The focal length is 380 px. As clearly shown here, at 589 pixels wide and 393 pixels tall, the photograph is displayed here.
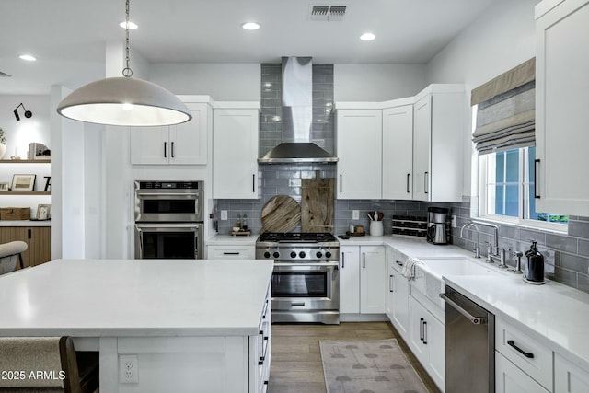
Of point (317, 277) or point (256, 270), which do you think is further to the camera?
point (317, 277)

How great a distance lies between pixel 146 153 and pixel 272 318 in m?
2.21

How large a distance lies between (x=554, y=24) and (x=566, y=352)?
1.43 metres

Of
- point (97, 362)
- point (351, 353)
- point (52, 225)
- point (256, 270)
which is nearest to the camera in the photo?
point (97, 362)

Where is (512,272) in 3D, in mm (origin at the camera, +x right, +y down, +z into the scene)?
(1437, 504, 2518)

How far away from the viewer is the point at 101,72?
507 cm

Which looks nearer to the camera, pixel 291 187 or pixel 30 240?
pixel 291 187

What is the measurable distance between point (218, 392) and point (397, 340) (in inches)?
101

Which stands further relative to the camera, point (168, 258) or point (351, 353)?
point (168, 258)

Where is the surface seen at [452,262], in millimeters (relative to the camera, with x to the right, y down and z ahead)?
(1311, 550, 3166)

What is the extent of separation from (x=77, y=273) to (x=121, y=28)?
240cm

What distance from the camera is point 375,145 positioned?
167 inches

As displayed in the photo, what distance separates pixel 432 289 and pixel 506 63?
1770 mm

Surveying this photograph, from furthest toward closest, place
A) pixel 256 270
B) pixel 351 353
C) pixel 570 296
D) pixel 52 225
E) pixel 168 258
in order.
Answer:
pixel 52 225
pixel 168 258
pixel 351 353
pixel 256 270
pixel 570 296

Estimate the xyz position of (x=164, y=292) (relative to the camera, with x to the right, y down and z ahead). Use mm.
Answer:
(-658, 484, 1928)

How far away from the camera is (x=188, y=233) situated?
4.06 metres

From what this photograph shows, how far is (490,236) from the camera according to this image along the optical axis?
305 centimetres

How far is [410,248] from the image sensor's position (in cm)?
355

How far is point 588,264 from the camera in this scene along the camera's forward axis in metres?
2.02

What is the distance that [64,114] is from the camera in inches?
82.7

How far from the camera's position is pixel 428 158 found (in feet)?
11.7

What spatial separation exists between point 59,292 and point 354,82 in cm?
381

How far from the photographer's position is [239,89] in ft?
15.1
